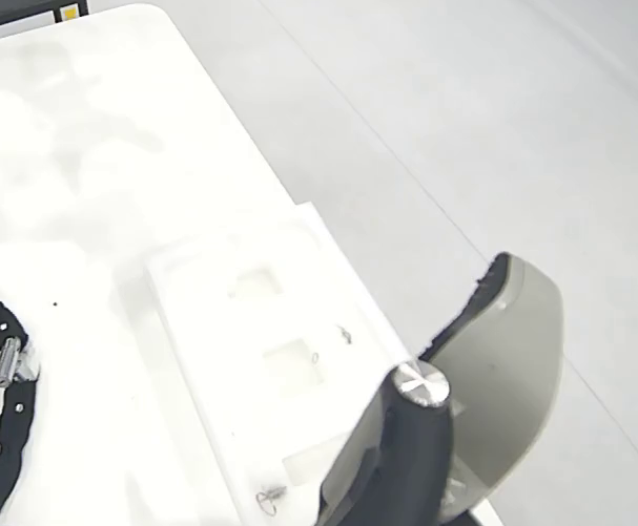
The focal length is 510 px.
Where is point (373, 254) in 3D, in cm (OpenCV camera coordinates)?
(12.5, -1.9, 130.8)

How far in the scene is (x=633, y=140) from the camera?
169.9cm

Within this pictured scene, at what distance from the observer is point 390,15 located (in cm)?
178.3

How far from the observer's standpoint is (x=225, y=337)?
49.0cm

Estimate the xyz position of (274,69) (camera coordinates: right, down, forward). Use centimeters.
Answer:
(-13.3, -59.5, 154.7)

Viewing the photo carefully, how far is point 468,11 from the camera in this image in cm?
187.8

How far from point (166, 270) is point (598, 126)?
5.246 ft

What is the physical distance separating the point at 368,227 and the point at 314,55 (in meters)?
0.64

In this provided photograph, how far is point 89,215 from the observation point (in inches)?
21.72

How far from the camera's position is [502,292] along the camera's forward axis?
10.4cm

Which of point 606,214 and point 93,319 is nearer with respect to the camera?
point 93,319

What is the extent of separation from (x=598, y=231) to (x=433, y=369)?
156.7cm

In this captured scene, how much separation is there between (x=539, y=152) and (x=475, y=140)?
0.18 metres

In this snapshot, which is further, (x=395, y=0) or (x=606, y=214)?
(x=395, y=0)

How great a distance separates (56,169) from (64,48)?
0.23 metres

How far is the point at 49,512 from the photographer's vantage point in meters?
0.41

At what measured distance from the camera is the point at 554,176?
156.0 centimetres

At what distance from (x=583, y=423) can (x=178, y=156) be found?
1.06 meters

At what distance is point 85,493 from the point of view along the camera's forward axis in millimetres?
421

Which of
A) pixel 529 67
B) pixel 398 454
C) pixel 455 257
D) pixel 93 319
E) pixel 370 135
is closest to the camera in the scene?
pixel 398 454

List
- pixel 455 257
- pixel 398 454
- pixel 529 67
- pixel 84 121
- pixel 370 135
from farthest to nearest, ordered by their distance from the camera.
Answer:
pixel 529 67 → pixel 370 135 → pixel 455 257 → pixel 84 121 → pixel 398 454

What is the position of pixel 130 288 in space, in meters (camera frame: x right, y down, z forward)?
(-0.204, 0.030, 0.523)

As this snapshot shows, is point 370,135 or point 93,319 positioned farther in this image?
point 370,135
